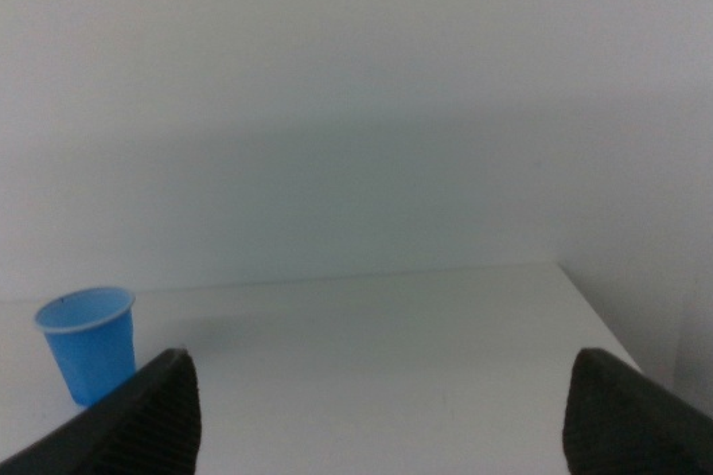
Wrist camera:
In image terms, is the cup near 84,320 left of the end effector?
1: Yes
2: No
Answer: 1
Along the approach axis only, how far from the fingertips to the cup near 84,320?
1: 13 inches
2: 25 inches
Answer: 1
